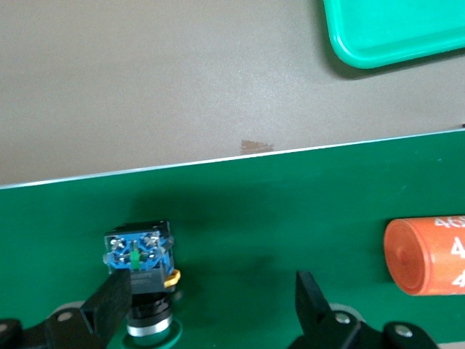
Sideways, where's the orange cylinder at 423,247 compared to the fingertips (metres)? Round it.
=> right 0.12 metres
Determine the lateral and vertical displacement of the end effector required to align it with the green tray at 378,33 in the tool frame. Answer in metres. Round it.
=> right 0.14 metres; up 0.17 metres
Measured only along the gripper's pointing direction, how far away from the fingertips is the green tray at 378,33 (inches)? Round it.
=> 4 inches
